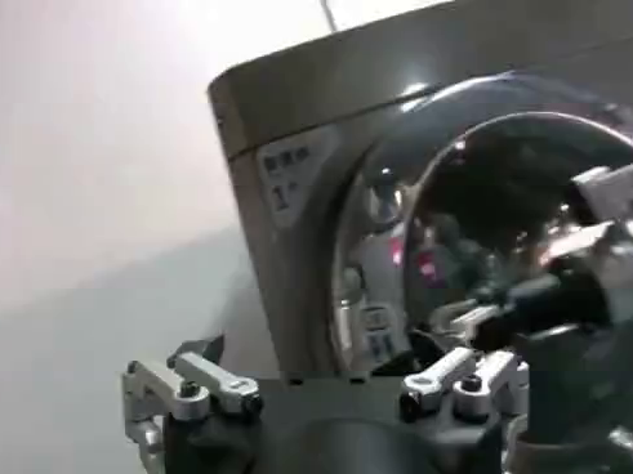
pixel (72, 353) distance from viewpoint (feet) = 3.9
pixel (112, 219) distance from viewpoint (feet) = 4.2
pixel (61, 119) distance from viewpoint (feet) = 4.4
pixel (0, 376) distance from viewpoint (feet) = 3.8
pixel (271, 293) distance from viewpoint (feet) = 1.9
